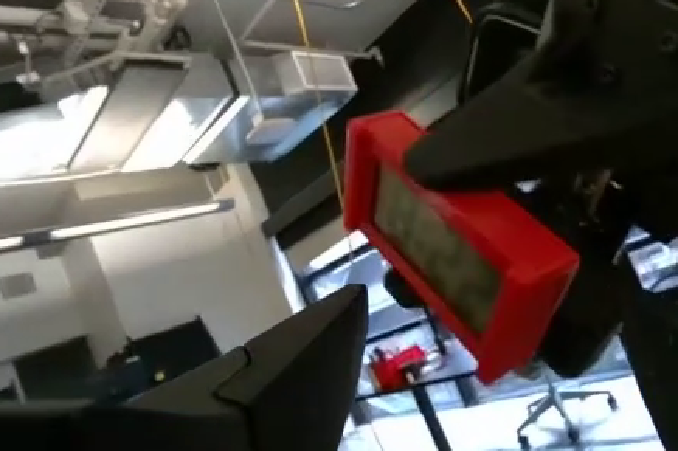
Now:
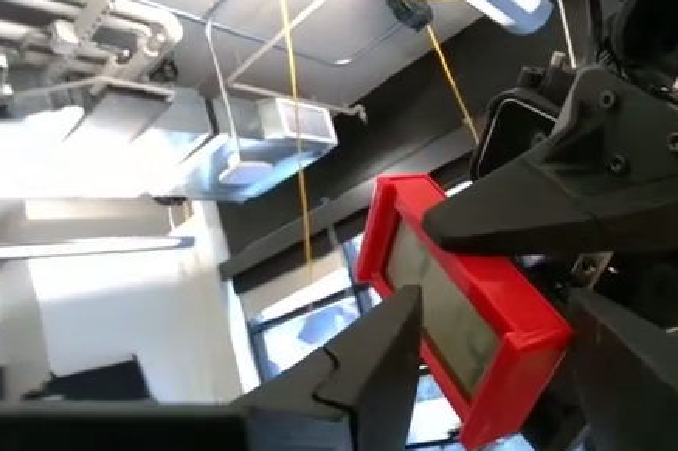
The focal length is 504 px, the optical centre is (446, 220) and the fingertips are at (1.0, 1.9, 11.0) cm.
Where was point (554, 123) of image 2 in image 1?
[537, 37]
